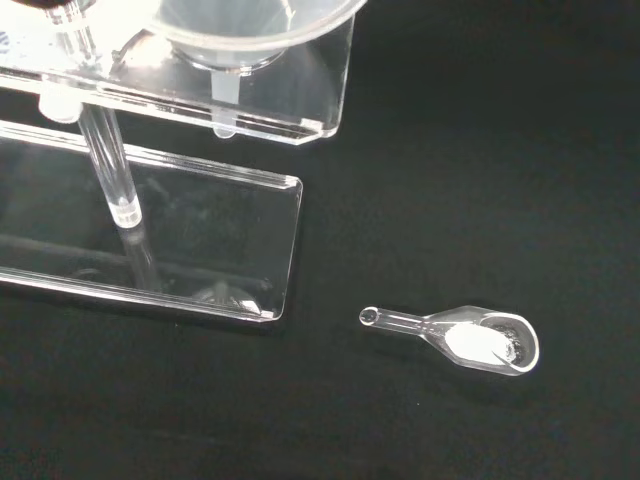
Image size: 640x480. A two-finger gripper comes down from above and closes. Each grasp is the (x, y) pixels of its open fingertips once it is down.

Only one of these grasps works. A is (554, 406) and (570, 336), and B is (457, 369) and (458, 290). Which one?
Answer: B

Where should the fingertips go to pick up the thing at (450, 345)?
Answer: [[468, 368], [487, 300]]

